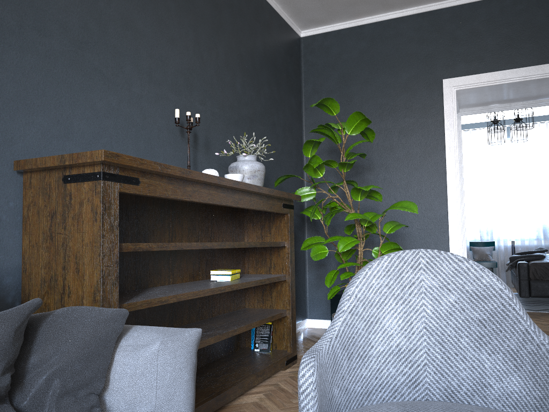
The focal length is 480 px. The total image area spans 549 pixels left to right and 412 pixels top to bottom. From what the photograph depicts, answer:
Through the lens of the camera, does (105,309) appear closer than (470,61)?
Yes

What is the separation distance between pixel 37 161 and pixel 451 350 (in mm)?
1555

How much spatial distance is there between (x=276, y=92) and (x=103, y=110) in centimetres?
221

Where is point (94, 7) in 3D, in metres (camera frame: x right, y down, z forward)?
(-0.86, -0.98, 2.27)

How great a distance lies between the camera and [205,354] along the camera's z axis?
294 centimetres

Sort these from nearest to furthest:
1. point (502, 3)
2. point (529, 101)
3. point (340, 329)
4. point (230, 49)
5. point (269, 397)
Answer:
point (340, 329), point (269, 397), point (230, 49), point (502, 3), point (529, 101)

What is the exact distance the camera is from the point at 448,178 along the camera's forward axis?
4.22 metres

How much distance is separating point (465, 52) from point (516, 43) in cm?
40

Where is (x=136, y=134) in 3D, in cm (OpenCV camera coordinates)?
(-73, -42, 251)

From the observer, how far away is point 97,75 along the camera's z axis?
7.47 feet

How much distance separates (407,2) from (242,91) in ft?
6.22

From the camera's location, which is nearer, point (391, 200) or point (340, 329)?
point (340, 329)

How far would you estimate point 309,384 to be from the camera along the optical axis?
1.06 meters

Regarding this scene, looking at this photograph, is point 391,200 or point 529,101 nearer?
point 391,200

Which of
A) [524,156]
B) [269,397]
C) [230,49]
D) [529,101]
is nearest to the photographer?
[269,397]

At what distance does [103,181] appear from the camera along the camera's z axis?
170 centimetres

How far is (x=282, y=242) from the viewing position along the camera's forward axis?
325 centimetres

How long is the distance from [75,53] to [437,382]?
78.3 inches

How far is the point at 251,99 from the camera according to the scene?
379 cm

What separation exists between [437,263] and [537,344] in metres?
0.32

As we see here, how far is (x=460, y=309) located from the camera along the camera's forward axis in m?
1.29

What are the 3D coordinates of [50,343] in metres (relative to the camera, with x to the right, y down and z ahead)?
(-0.55, 0.32, 1.16)

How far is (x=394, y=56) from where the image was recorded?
4501mm
